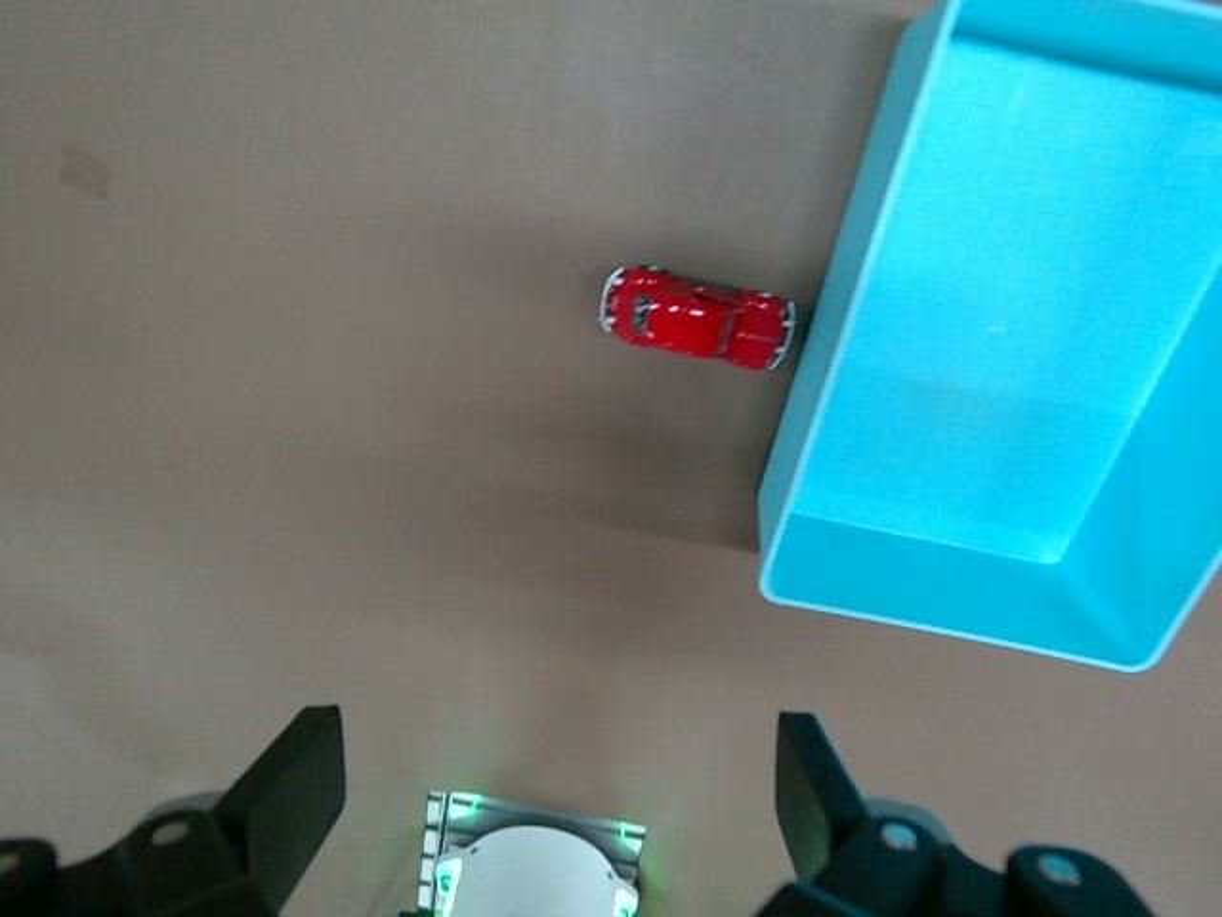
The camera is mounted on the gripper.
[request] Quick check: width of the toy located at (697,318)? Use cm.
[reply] 4.3 cm
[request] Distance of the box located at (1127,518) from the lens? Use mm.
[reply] 463 mm
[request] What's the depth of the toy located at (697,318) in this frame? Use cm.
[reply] 42.1 cm
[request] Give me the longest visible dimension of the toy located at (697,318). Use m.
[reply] 0.114 m
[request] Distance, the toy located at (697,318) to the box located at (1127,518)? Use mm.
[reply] 304 mm
